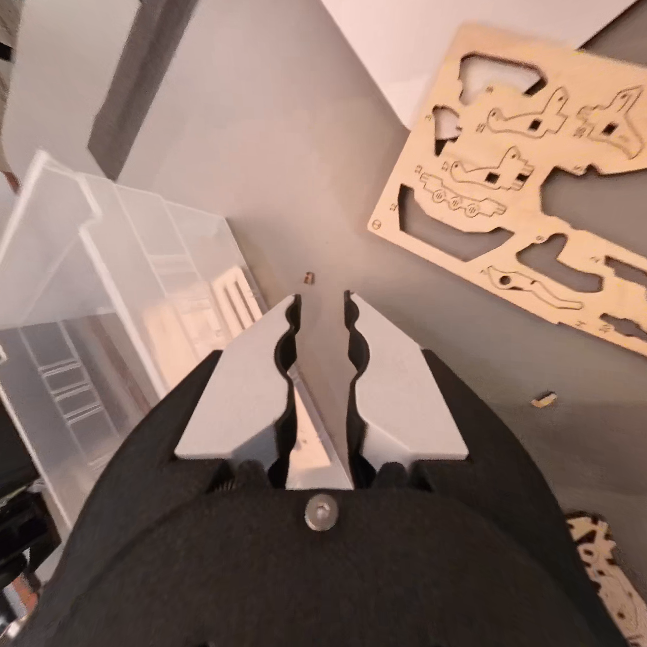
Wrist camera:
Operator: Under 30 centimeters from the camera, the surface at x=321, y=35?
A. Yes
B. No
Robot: A
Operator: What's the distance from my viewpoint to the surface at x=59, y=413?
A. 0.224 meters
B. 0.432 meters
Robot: A
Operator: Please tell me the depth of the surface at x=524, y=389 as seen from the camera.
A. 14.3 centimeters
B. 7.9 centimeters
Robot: A
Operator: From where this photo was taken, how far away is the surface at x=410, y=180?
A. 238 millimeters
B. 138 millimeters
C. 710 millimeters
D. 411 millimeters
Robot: B
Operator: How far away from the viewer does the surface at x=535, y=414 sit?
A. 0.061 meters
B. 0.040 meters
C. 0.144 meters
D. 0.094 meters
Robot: C
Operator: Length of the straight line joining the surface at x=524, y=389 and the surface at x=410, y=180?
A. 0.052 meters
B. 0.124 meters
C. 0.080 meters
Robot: B
